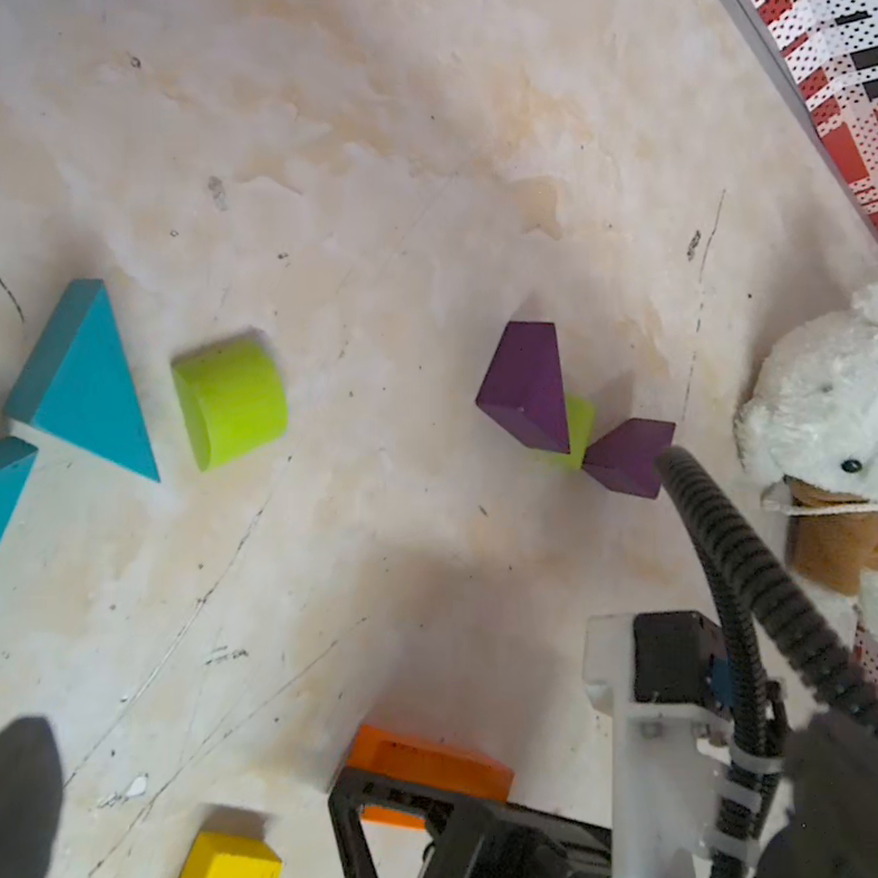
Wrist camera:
Suppose the lens is sharp at the distance of the lime-green block at pixel [228, 384]. Is the plush bear at pixel [860, 421] blurry from being in front of the focus or behind the focus?
[A] in front of the focus
[B] behind the focus
-> [B] behind the focus
If you faced the camera, which of your ears, left or right, would be nearer to the plush bear at pixel [860, 421]?
[A] right
[B] left
-> [B] left
Suppose the plush bear at pixel [860, 421] stays put and the lime-green block at pixel [228, 384] gets nudged toward it. Seen from the camera, does the lime-green block at pixel [228, 384] slide right or left?
[A] left
[B] right
-> [B] right
If depth keying removed only the more distant of the plush bear at pixel [860, 421] and the lime-green block at pixel [228, 384], would the lime-green block at pixel [228, 384] disappear from the picture?
[A] yes
[B] no
-> [B] no
